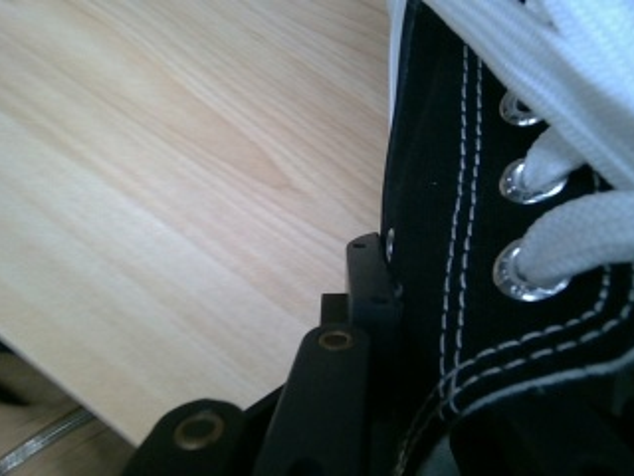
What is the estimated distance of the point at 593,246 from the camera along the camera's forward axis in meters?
0.059

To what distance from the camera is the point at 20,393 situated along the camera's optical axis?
224 mm

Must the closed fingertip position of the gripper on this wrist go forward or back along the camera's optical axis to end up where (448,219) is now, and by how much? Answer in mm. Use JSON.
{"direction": "back", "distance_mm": 36}

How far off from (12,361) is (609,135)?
0.280 meters

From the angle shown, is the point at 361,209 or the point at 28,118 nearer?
the point at 361,209

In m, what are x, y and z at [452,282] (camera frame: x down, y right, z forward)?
(0.008, 0.023, 0.072)

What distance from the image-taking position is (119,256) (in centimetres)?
17.7

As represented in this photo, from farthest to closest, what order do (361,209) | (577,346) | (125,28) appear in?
(125,28)
(361,209)
(577,346)

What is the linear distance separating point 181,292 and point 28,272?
71mm

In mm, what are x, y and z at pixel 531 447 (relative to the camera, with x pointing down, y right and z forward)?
(24, 25, 48)

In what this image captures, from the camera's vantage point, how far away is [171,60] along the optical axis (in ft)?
0.556

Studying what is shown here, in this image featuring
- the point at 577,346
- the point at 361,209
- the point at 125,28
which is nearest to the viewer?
the point at 577,346

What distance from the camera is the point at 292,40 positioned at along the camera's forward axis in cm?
15.7

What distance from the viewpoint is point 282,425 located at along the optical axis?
0.054 metres

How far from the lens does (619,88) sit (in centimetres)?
6.0

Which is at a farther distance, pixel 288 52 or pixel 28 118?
pixel 28 118

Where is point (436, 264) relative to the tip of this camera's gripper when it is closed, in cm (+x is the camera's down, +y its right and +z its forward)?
(-0.2, 0.3, -3.6)

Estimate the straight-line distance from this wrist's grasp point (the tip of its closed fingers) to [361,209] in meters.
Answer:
0.044

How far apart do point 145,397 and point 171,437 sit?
136mm

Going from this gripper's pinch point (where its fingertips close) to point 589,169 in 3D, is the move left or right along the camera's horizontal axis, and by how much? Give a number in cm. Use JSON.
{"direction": "right", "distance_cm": 2.7}

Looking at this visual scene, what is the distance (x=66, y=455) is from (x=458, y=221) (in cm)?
22.4

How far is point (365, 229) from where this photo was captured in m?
0.152

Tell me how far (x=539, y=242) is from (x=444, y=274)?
0.016m

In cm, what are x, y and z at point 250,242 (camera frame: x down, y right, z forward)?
(0.2, -2.4, 16.3)

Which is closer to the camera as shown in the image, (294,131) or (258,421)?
(258,421)

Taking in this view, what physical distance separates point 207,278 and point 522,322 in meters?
0.127

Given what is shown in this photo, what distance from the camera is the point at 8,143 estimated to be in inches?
7.48
